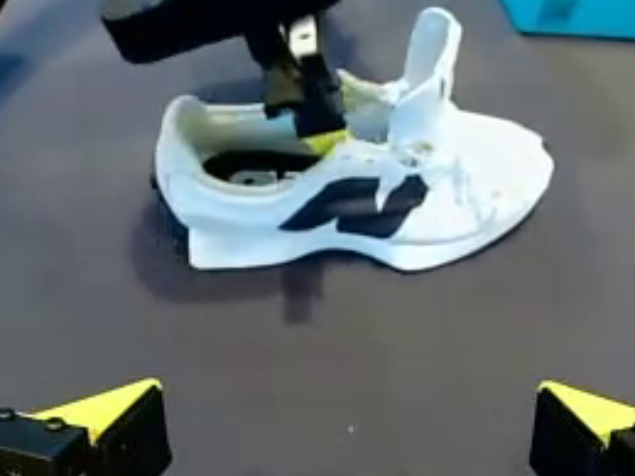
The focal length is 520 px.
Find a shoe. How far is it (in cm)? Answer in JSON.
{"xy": [422, 182], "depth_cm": 34.5}
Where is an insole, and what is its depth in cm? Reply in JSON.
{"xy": [231, 165], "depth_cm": 36.6}
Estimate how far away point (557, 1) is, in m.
0.501
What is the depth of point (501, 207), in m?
0.372
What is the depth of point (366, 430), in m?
0.313
